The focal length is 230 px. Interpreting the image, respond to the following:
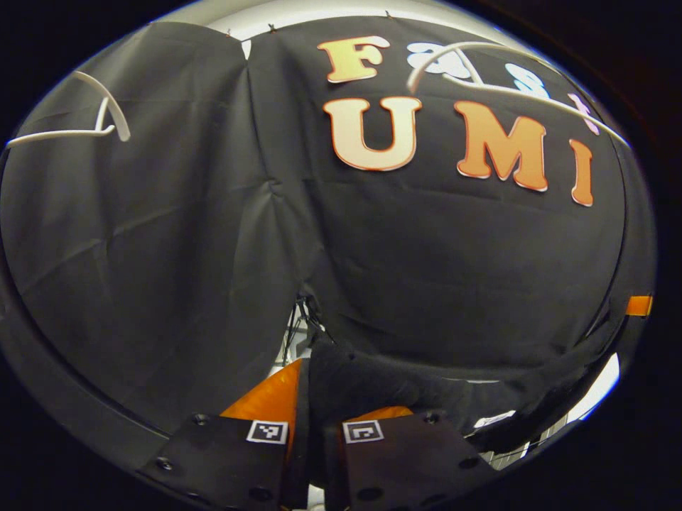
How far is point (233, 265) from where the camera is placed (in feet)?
2.45

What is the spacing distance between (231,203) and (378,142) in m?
0.57

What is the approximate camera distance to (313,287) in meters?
1.09

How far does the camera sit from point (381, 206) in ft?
2.69

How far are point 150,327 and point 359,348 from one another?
42.47 inches

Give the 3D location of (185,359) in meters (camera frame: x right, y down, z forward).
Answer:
(-0.488, 0.382, 0.526)

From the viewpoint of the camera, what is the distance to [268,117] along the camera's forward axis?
2.424 feet

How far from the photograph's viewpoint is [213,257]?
2.143 ft

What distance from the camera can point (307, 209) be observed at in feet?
3.07

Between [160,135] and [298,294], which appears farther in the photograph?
[298,294]

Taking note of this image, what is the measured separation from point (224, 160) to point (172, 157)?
0.22 m

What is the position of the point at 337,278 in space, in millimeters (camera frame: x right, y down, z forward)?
(-17, 122, 1053)

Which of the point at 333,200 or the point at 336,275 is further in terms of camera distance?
the point at 336,275

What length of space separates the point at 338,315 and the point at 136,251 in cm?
97.9

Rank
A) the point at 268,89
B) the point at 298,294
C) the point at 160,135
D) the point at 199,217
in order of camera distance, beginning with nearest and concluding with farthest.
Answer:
the point at 160,135, the point at 199,217, the point at 268,89, the point at 298,294

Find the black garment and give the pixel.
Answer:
(430,394)

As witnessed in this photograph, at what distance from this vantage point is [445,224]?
75.6 cm

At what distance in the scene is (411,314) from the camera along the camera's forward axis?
0.98 m
